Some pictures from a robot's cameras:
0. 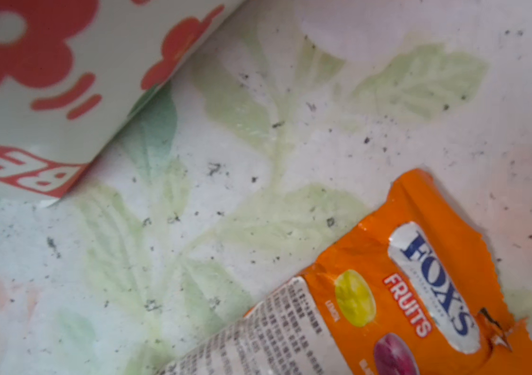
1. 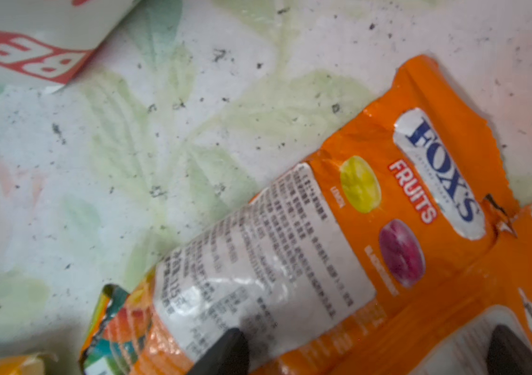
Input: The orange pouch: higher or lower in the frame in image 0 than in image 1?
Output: lower
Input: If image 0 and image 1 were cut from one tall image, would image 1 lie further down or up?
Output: down
